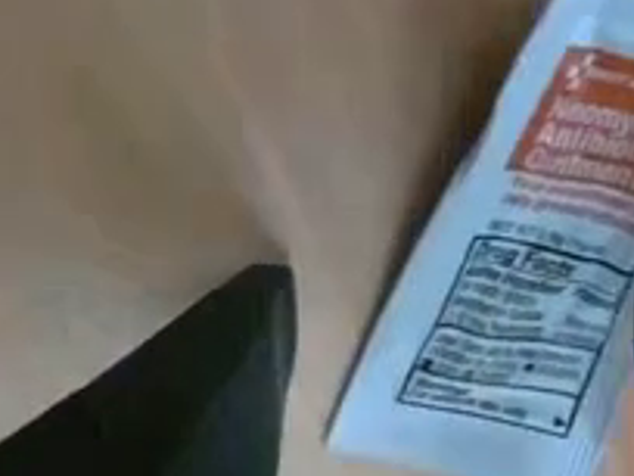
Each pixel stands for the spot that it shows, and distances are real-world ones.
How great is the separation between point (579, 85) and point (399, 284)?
2.8 cm

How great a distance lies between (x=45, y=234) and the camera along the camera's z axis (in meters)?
0.097

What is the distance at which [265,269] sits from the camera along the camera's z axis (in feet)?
0.339

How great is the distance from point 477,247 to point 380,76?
0.022 m

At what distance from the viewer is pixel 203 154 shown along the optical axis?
0.314 feet

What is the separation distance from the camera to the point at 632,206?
0.106 meters

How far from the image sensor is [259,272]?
0.103 meters

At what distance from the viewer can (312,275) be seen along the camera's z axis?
4.13 inches

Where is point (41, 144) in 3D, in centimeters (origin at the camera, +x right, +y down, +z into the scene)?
(-2.5, -0.8, 9.2)

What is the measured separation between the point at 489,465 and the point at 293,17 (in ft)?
0.197

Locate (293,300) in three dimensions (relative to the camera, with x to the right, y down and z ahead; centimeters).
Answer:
(-0.2, 0.6, 10.5)

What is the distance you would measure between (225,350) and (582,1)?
1.81 inches

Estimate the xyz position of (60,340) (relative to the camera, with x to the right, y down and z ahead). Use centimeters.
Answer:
(-2.5, 1.0, 10.4)

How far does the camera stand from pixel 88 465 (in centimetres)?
6.8

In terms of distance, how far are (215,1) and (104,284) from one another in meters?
0.031

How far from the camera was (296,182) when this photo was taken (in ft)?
0.325

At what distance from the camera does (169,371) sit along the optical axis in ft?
0.268
